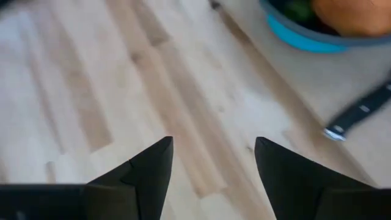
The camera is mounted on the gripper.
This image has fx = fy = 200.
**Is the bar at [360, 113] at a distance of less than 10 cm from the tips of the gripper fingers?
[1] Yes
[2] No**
[2]

